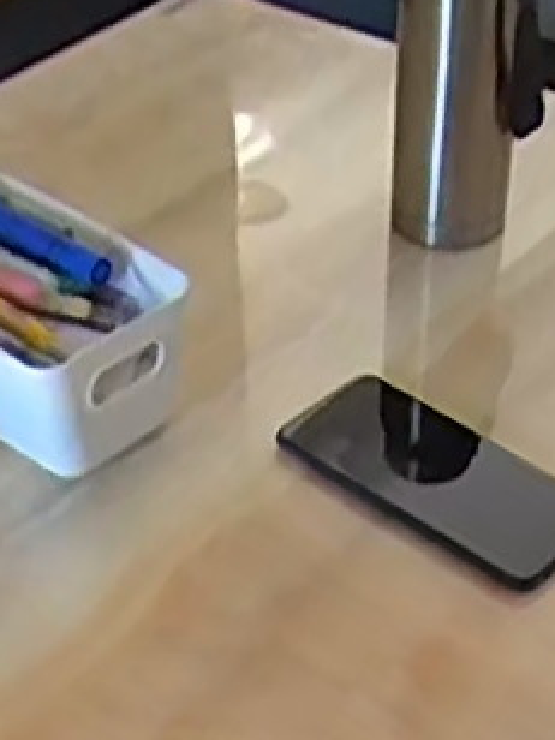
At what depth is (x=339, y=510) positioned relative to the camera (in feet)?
2.168

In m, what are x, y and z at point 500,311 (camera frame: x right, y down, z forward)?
(0.136, -0.036, 0.839)

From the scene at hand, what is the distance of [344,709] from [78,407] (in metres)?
0.191

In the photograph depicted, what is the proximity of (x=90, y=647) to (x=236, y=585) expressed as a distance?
72mm

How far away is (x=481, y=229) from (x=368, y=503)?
0.823ft

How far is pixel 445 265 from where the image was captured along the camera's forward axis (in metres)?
0.856

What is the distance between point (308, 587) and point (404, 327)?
285 millimetres

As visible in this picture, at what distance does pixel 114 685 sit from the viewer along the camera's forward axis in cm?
59.3

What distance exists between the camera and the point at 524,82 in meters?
0.786

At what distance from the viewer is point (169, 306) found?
679 millimetres

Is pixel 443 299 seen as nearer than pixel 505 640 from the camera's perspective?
No

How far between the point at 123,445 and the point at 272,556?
9.6cm

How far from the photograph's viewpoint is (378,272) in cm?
89.6

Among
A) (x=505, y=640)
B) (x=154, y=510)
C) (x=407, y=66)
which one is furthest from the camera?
(x=407, y=66)

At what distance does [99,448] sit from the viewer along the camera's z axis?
67.2 centimetres

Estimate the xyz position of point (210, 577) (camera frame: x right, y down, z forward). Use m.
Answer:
(-0.031, 0.097, 0.637)

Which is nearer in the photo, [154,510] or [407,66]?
[154,510]

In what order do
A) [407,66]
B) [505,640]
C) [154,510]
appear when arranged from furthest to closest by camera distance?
[407,66] > [154,510] > [505,640]

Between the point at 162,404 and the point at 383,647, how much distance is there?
0.551 ft

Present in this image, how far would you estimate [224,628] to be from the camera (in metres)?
0.612

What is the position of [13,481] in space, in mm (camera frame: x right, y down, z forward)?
(-131, 56, 692)

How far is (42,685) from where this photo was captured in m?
0.594
